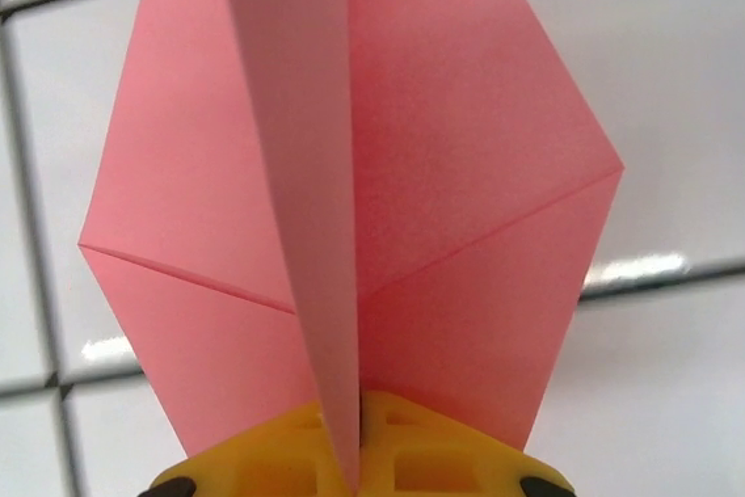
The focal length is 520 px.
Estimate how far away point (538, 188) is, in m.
0.088
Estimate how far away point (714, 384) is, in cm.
11.2
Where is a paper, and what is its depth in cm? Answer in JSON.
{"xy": [400, 230], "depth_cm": 9.0}
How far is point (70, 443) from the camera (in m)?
0.132
